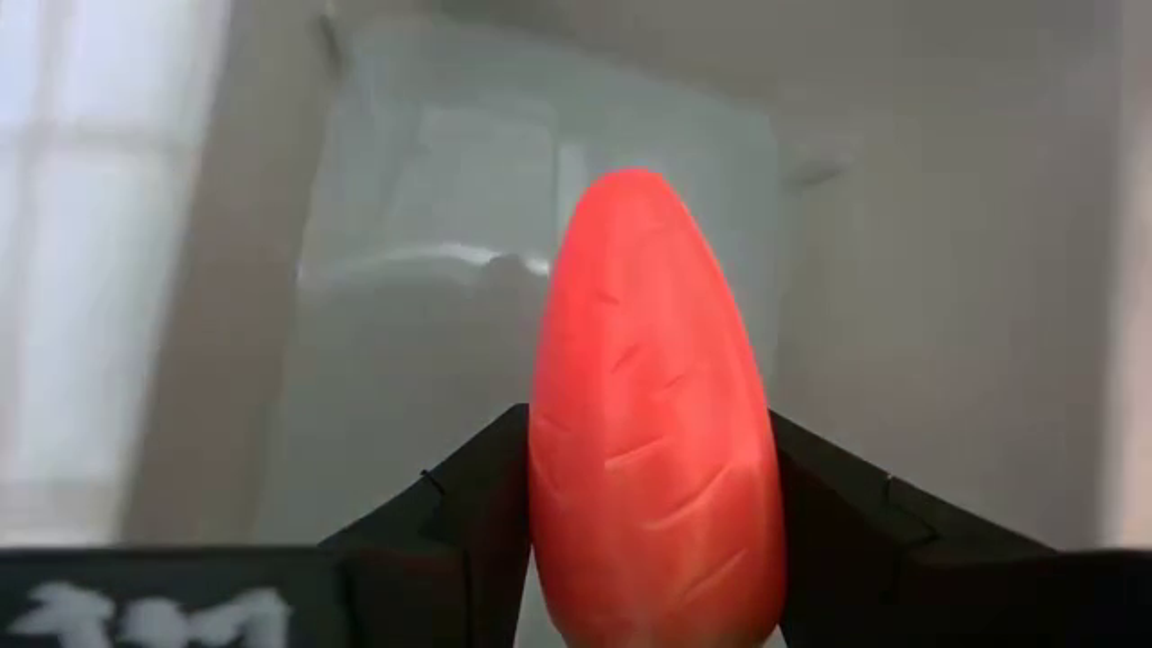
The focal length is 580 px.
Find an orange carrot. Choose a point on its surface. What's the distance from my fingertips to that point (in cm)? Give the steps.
Where the fingertips would meet: at (634, 423), depth ~ 10.9 cm
Orange carrot: at (659, 432), depth ~ 8.1 cm
Forward = object depth - fingertip depth = 8.1 - 10.9 = -2.8 cm
Right of the fingertips ~ 0.1 cm
Down from the fingertips ~ -0.3 cm
Straight-line distance = sqrt(forward**2 + right**2 + down**2) = sqrt((-2.8)**2 + 0.1**2 + (-0.3)**2) = 2.8 cm
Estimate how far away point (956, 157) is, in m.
0.187
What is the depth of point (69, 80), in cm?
10.6
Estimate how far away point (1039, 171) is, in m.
0.198
